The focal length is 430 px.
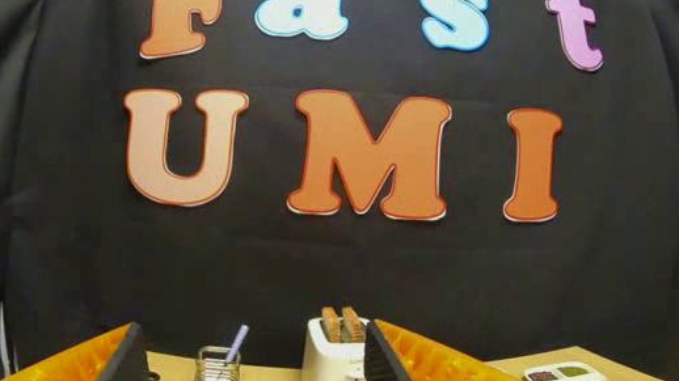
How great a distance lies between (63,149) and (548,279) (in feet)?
4.011

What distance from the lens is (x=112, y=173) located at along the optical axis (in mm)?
886

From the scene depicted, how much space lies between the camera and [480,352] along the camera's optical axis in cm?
92.7

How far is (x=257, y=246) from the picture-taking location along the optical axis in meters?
0.885

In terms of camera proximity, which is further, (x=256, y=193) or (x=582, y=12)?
(x=582, y=12)

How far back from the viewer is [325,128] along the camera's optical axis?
0.906 metres

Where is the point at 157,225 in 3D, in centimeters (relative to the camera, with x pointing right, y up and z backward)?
(-39.4, -9.6, -88.3)

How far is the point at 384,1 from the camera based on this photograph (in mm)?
970

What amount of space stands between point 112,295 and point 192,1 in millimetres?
853

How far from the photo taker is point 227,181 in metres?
0.890

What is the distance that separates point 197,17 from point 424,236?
2.611 feet

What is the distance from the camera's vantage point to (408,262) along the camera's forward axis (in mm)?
910

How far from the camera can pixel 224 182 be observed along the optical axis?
88.9 cm

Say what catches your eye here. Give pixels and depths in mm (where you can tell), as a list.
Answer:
- small wire holder (219, 376)
- white toaster (334, 376): 587 mm

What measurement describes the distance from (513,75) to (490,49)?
3.66 inches

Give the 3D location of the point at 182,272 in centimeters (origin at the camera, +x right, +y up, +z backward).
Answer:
(-33.3, -21.3, -87.8)

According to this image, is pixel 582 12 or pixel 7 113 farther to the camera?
pixel 582 12
